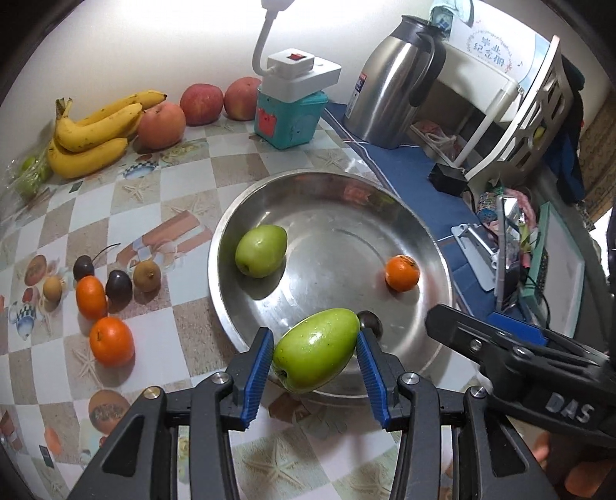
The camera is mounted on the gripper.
Scanning the photo bottom row first and moving up, which gets encountered earlier, the brown fruit near (146,275) or the steel kettle?
(A) the steel kettle
(B) the brown fruit
Answer:
B
Would the bagged green fruit near (317,348) have to shift right in the image to move horizontally toward the brown fruit near (146,275)?
(A) no
(B) yes
Answer:
A
Making a two-panel strip of the steel kettle and the brown fruit near (146,275) arranged as they are in the photo, which panel goes on the left, the steel kettle or the brown fruit near (146,275)?
(A) the brown fruit
(B) the steel kettle
Answer:
A
